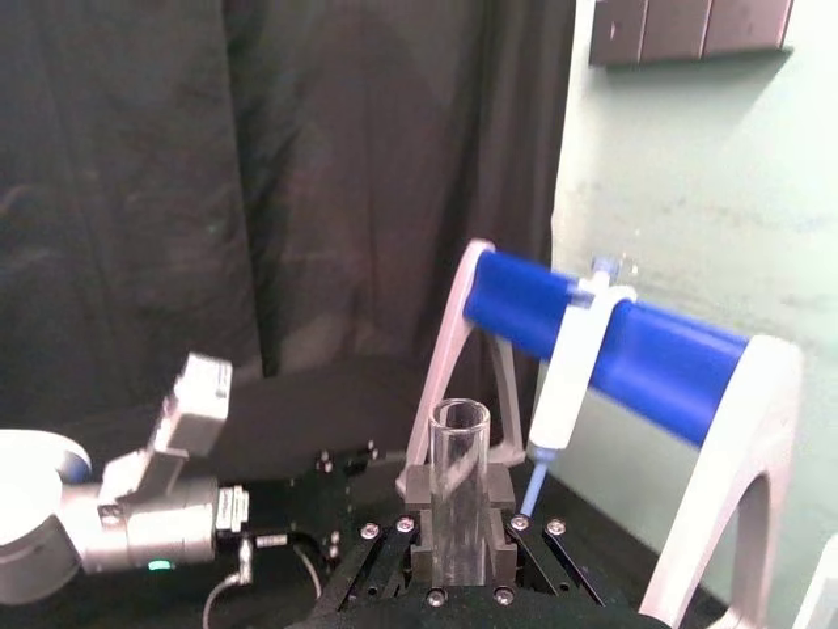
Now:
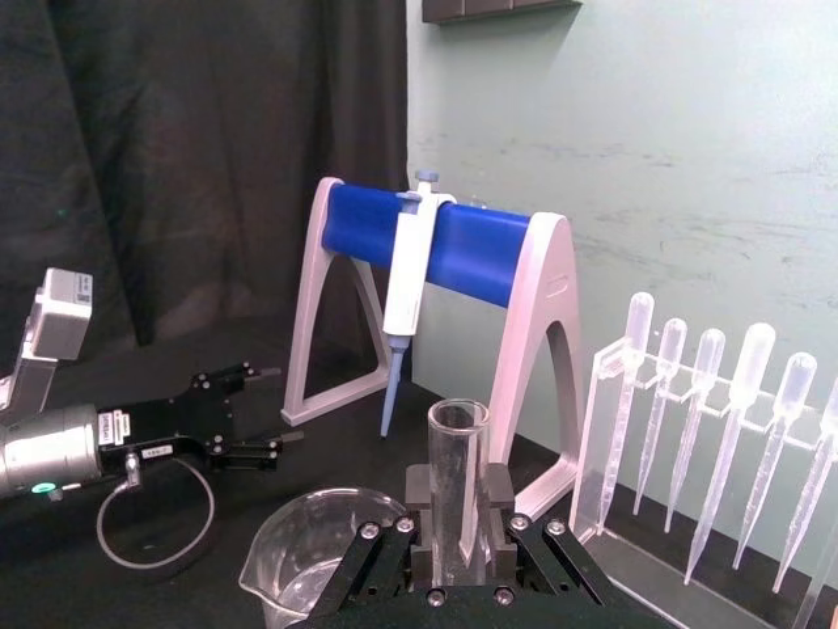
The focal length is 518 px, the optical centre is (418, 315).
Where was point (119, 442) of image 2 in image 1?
[236, 528]
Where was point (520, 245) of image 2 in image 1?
[728, 376]
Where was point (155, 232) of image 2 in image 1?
[292, 268]
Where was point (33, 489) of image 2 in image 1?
[150, 565]
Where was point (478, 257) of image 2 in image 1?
[662, 374]
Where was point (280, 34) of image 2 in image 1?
[437, 77]
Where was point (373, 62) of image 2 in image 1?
[530, 106]
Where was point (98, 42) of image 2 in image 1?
[265, 86]
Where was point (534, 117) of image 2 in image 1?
[713, 176]
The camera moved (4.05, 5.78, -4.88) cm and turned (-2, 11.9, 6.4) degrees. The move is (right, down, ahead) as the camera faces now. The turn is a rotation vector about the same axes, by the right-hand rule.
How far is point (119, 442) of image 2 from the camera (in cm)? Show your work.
Match in image 1: (236, 528)
Lens distortion: small
Without the rotation = (236, 528) rotated by (2, -11.9, -6.4) degrees = (135, 553)
Disparity in y = 553 − 442 = 111 px
Pixels from centre = 553 − 315 = 238 px
Depth = (focal length × move down − pixels from centre × move ahead) / disparity = (518 × 5.78 − 238 × (-4.88)) / 111 = (2994.04 − (-1161.44)) / 111 = 4155.48 / 111 = 37.4 cm
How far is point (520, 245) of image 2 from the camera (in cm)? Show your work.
Match in image 1: (728, 376)
Lens distortion: small
Without the rotation = (728, 376) rotated by (2, -11.9, -6.4) degrees = (599, 327)
Disparity in y = 327 − 245 = 82 px
Pixels from centre = 327 − 315 = 12 px
Depth = (focal length × move down − pixels from centre × move ahead) / disparity = (518 × 5.78 − 12 × (-4.88)) / 82 = (2994.04 − (-58.56)) / 82 = 3052.6 / 82 = 37.2 cm
